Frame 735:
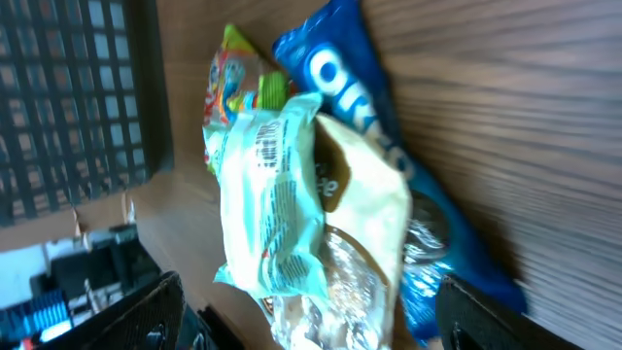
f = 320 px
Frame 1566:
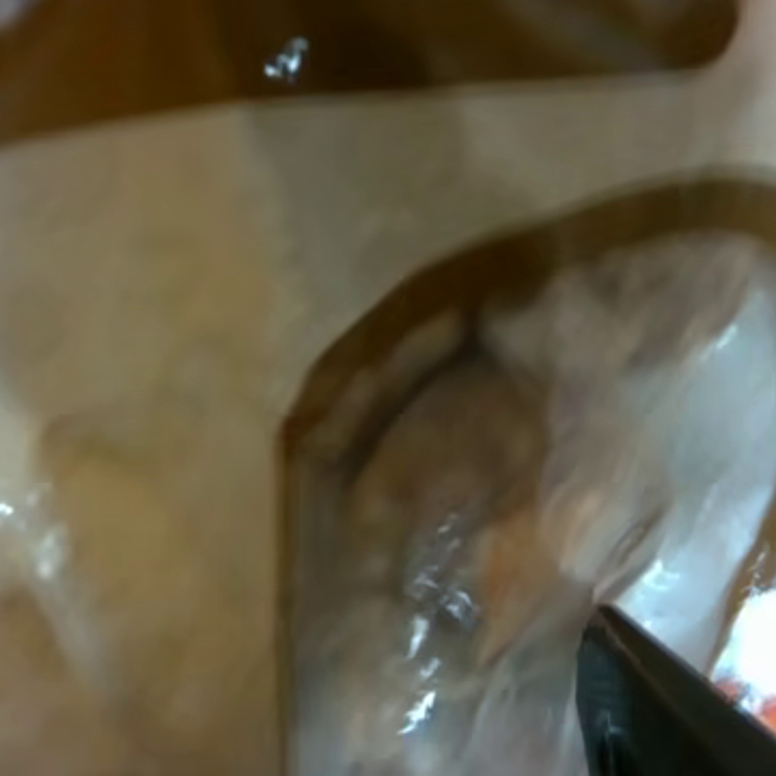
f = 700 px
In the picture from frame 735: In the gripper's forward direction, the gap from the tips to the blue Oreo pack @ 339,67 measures 4.1 inches.
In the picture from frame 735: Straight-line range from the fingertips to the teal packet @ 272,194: 2.8 inches.
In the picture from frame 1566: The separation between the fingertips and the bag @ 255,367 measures 1.7 inches.
